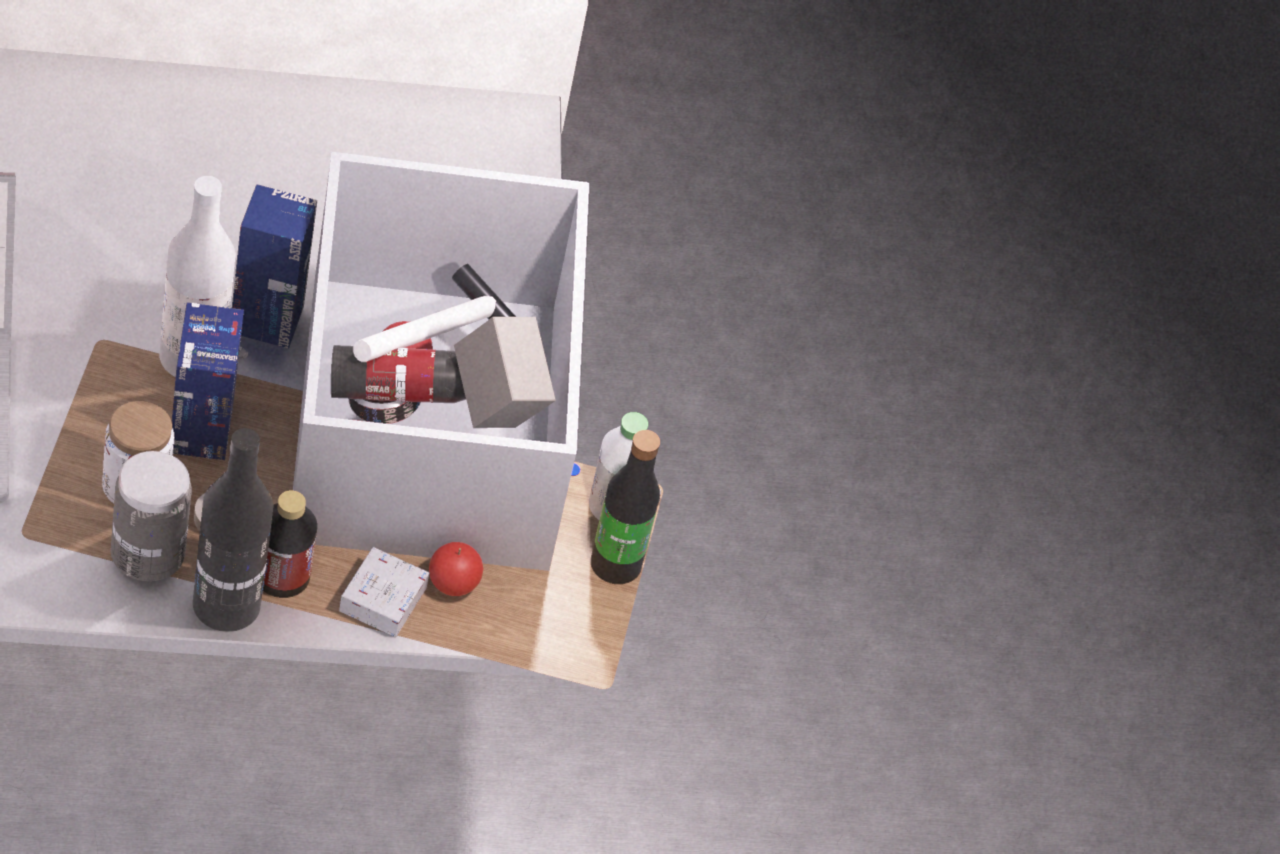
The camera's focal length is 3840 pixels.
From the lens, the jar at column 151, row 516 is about fourteen feet away.
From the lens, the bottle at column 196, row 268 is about fourteen feet away.
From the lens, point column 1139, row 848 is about seventeen feet away.
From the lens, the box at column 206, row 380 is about fourteen feet away.
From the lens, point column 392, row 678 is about seventeen feet away.
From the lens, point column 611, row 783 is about seventeen feet away.
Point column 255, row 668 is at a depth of seventeen feet.
